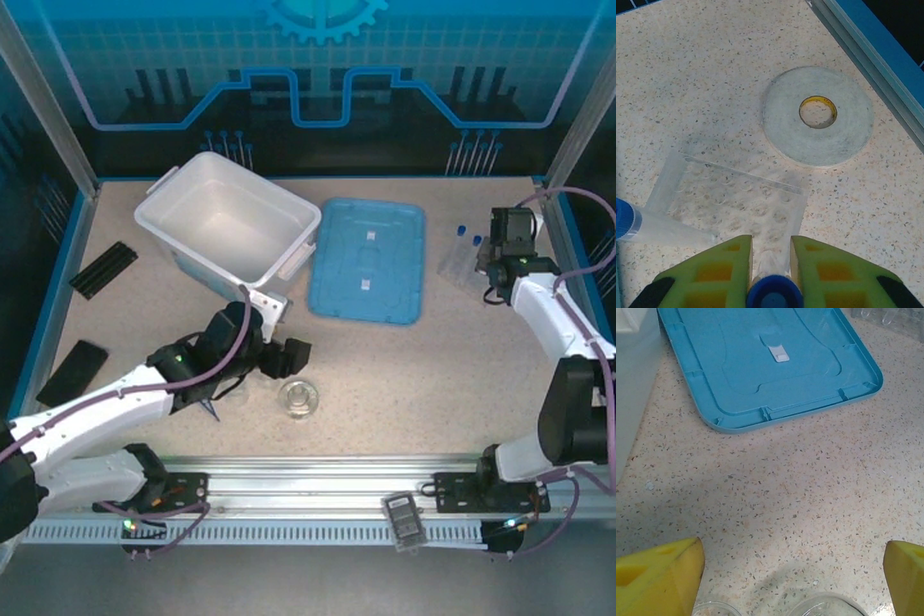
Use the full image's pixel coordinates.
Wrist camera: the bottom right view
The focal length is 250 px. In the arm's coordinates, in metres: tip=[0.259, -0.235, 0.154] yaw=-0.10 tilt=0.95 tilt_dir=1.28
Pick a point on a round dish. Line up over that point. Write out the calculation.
Round dish: at (825, 604)
Going straight down, the gripper lands at: (752, 570)
Gap right in the picture ≈ 0.067 m
Gap up in the picture ≈ -0.026 m
Picture right, in the arm's axes = (cos(yaw), sin(yaw)) = (cos(-0.10), sin(-0.10)) = (0.995, -0.100)
Picture up, in the arm's axes = (-sin(yaw), cos(yaw)) = (0.100, 0.995)
Move = gap right × picture right + gap up × picture up = 0.067 × (0.995, -0.100) + (-0.026) × (0.100, 0.995) = (0.064, -0.033) m
Goal = tip + move = (0.259, -0.235) + (0.064, -0.033) = (0.323, -0.268) m
Distance to move = √(0.064² + (-0.033)²) = 0.072 m
Lined up before the move (within 0.02 m)? 0.072 ≥ 0.02, so no
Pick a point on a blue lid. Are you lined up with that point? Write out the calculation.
Blue lid: at (770, 366)
Going straight down, the gripper lands at: (752, 570)
Gap right in the picture ≈ 0.004 m
Gap up in the picture ≈ 0.233 m
Picture right, in the arm's axes = (cos(yaw), sin(yaw)) = (cos(-0.10), sin(-0.10)) = (0.995, -0.100)
Picture up, in the arm's axes = (-sin(yaw), cos(yaw)) = (0.100, 0.995)
Move = gap right × picture right + gap up × picture up = 0.004 × (0.995, -0.100) + 0.233 × (0.100, 0.995) = (0.027, 0.231) m
Goal = tip + move = (0.259, -0.235) + (0.027, 0.231) = (0.286, -0.004) m
Distance to move = √(0.027² + 0.231²) = 0.233 m
Lined up (within 0.02 m)? 0.233 ≥ 0.02, so no
